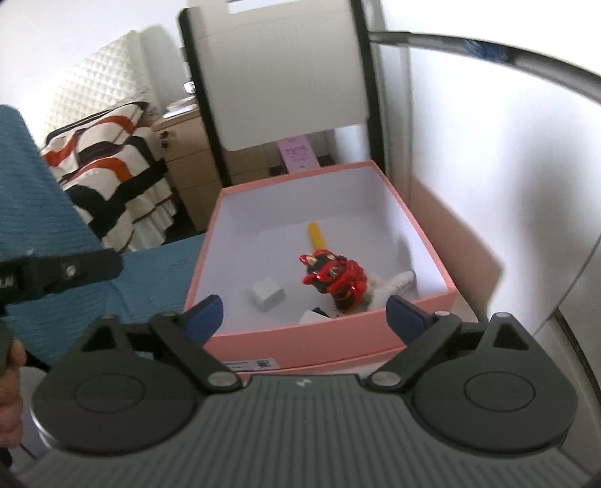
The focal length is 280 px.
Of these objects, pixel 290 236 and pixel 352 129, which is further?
pixel 352 129

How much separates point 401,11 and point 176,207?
1.19m

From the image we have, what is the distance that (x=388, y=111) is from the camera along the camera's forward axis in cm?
48.0

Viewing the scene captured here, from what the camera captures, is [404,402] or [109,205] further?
[109,205]

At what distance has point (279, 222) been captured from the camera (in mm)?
582

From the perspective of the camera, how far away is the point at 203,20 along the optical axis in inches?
14.46

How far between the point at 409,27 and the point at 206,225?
3.832ft

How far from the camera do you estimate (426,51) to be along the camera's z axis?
0.30 metres

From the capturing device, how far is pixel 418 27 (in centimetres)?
30.7

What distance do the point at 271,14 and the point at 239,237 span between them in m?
0.45

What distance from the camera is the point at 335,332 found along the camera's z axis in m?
0.27

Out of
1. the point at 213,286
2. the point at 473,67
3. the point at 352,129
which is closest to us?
the point at 473,67

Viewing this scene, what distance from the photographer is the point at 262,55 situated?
1.386 feet

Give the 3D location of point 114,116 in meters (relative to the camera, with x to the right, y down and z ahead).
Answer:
(-0.852, -0.530, 0.948)

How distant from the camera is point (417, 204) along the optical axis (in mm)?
497

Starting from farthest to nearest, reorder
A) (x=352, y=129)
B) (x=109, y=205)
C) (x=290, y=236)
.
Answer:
1. (x=352, y=129)
2. (x=109, y=205)
3. (x=290, y=236)

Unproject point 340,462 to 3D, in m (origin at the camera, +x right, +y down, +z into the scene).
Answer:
(0.006, 0.037, 0.035)

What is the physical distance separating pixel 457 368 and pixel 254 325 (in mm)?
385

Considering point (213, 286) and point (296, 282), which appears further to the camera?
point (296, 282)

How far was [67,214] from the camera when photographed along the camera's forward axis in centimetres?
48.7

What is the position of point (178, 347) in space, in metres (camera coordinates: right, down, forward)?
(-0.035, 0.031, 0.067)

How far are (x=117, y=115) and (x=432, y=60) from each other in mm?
1237

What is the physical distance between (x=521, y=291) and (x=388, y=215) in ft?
0.88
